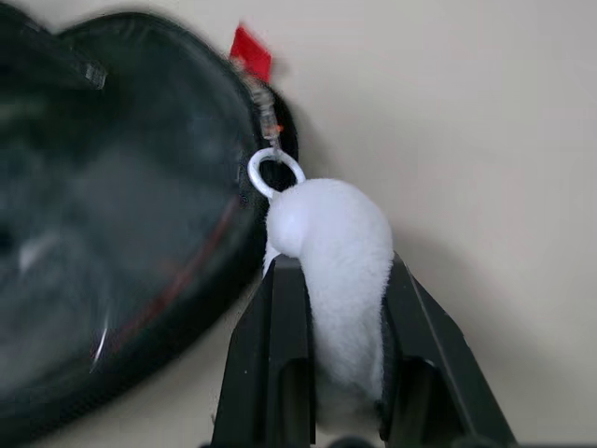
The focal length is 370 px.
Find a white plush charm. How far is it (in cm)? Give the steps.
Location: (324, 224)
Endpoints: (318, 420), (333, 180)
Span in the image = √((333 − 318)² + (420 − 180)²) = 240 px
Physical span ≈ 4.9 cm
Distance from the camera = focal length × physical span ÷ span in the image = 370 × 4.9 ÷ 240 = 7.6 cm
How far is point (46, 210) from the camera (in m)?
0.14
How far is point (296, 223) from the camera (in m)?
0.08
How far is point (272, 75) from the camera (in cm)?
16.9
